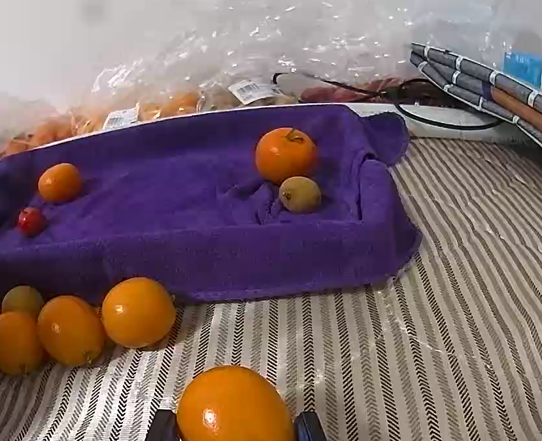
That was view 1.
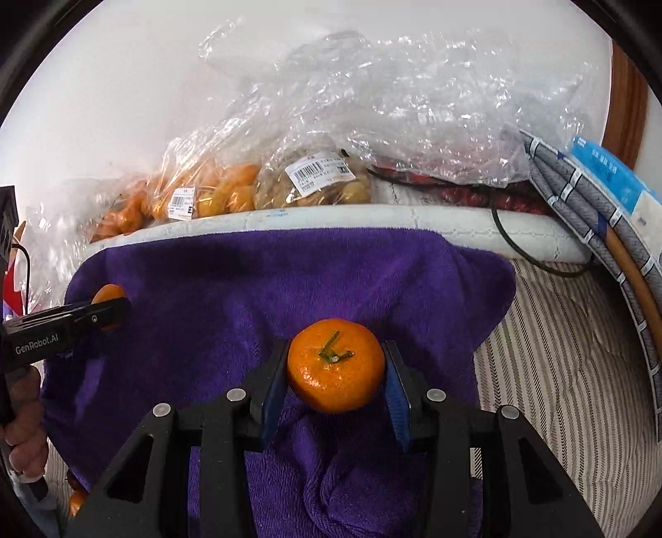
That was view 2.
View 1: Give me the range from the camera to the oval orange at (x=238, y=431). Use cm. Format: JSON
{"answer_cm": 9.3}
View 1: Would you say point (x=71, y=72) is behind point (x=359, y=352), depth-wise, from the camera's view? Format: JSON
{"answer": true}
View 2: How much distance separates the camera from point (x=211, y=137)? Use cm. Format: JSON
{"answer_cm": 24.3}
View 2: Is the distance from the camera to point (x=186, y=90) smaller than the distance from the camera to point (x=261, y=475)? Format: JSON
{"answer": false}
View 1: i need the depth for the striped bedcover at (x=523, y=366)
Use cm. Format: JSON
{"answer_cm": 14.4}
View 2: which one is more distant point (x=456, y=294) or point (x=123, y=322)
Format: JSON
{"answer": "point (x=123, y=322)"}
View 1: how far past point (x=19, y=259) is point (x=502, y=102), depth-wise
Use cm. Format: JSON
{"answer_cm": 10.5}
